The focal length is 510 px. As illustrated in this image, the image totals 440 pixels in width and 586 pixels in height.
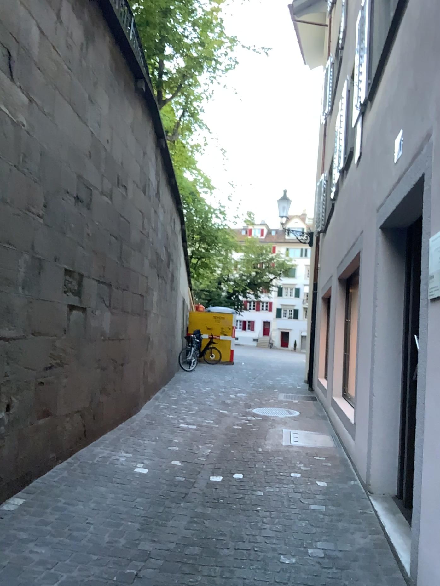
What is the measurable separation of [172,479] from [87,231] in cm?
240

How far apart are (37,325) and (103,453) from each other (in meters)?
1.51

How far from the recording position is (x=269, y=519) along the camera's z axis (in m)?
3.31

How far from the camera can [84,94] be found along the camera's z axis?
4.63 m

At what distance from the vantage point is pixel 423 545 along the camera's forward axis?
2.21 meters

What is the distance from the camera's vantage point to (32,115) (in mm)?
3712

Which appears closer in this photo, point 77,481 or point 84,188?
point 77,481

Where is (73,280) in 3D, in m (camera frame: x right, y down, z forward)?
(-1.32, -0.11, 4.53)

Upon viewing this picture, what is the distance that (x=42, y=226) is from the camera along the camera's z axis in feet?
12.6

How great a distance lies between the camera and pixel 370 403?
4.05m

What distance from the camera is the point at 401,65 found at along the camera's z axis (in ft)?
10.7

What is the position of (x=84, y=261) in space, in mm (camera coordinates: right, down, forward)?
(-1290, -297, 4827)

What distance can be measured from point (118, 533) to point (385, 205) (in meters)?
2.76

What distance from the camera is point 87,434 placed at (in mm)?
4944

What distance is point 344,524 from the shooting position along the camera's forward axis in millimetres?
3261

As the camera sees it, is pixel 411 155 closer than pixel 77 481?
Yes

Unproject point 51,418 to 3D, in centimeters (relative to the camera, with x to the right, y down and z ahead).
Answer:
(-134, 100, 405)

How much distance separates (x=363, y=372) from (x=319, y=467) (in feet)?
3.22

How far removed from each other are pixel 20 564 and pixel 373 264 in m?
3.18

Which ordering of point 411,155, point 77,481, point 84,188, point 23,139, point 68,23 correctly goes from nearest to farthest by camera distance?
point 411,155, point 23,139, point 77,481, point 68,23, point 84,188

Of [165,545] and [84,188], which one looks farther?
[84,188]

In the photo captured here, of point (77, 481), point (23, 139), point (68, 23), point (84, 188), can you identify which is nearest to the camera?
point (23, 139)

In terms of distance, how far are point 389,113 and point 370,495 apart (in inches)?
112
